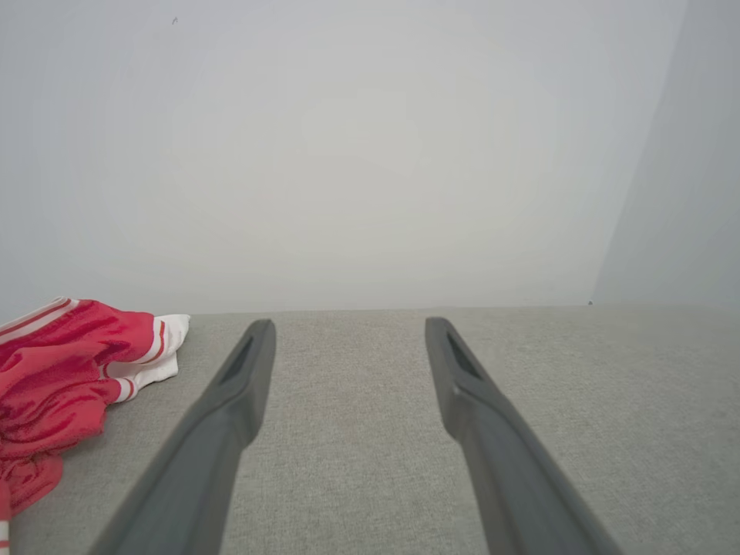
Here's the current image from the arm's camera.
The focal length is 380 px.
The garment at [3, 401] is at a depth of 7.9 inches.
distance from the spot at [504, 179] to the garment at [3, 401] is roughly 26.1 inches
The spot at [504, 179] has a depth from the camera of 25.2 inches.
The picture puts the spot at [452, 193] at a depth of 24.6 inches.
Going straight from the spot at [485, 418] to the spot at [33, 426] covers 11.0 inches.
